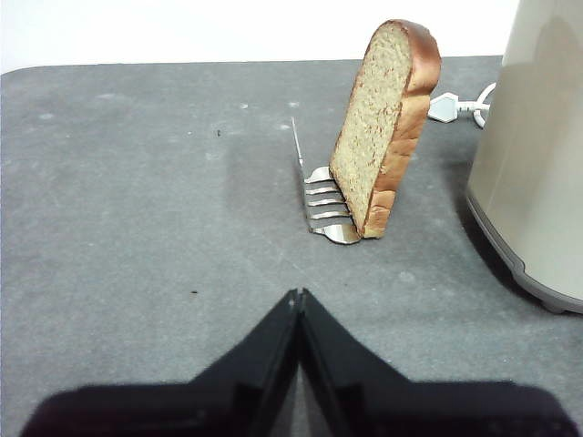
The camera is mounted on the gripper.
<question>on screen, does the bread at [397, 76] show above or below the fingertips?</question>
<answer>The bread at [397, 76] appears above the fingertips in the picture.</answer>
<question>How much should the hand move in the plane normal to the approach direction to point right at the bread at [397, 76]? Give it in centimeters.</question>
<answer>Move 6.5 centimetres to the right and 6.4 centimetres up.</answer>
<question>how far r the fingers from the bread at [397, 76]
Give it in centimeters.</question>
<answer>19.4 centimetres in a straight line.</answer>
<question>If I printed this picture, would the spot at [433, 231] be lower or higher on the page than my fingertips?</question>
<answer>The spot at [433, 231] is higher in the picture.</answer>
